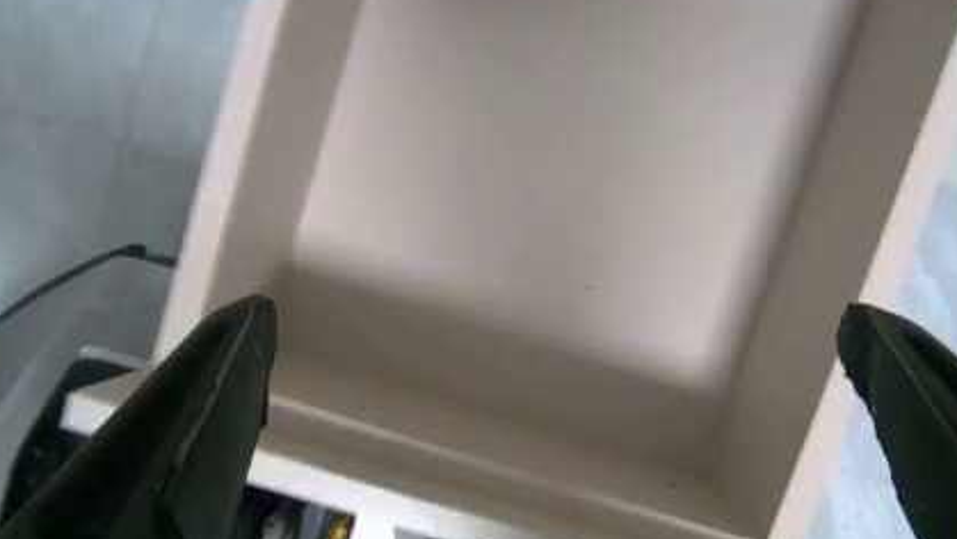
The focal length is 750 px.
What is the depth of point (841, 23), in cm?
46.9
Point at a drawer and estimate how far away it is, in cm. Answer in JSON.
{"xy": [585, 138], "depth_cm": 49.1}
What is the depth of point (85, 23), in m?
0.82
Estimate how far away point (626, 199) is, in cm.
49.8
